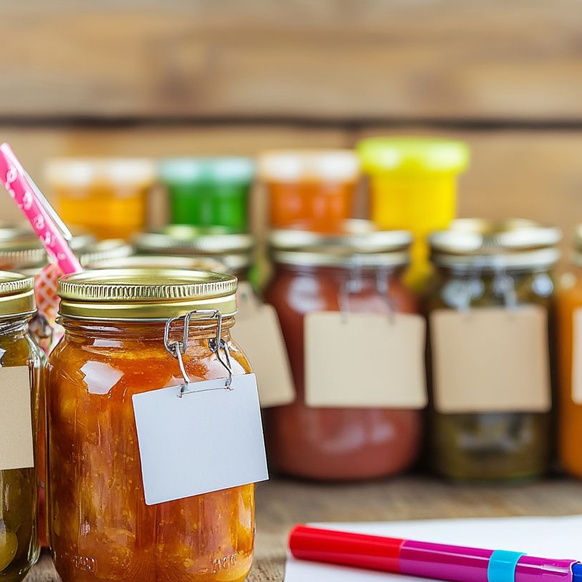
### Give me the depth of the glass jar at pixel (x=110, y=453).
62.8 cm.

### When you look at this picture and think about how far things are from the camera, which would you say is nearer, the pink marker pen at pixel (x=455, y=563) or the point at (x=553, y=445)?
The pink marker pen at pixel (x=455, y=563).

### The gold metal lid at pixel (x=144, y=294) closer than the point at (x=480, y=286)?
Yep.

### What's the range from the camera to the point at (x=232, y=491)?
64.1 cm.

### How far away from the viewer does the point at (x=315, y=310) sit?
82.2 cm.

### How far does the glass jar at pixel (x=110, y=453) sit from the gold metal lid at pixel (x=144, y=294)?
6.4 cm.

### What is the direct line distance between the pink marker pen at pixel (x=455, y=563) and the point at (x=232, y=491)?
10.0 cm.

